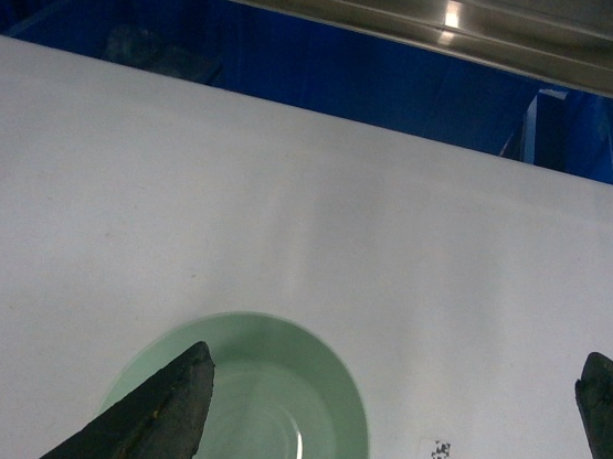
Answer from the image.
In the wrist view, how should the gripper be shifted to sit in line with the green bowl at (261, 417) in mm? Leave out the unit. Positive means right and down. -63, 123
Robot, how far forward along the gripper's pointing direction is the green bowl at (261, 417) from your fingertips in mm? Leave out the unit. 86
